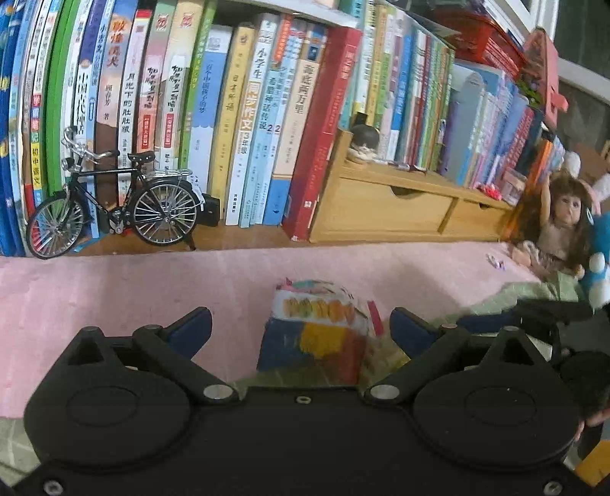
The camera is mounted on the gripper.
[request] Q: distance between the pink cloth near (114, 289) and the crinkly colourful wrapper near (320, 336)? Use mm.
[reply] 158 millimetres
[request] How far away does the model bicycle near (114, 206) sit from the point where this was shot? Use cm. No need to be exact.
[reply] 22 centimetres
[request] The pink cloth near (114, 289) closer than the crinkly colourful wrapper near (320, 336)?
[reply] nope
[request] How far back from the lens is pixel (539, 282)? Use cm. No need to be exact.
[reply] 37 centimetres
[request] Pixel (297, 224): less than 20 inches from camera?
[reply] yep
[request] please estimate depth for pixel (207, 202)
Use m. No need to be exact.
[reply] 0.29 metres
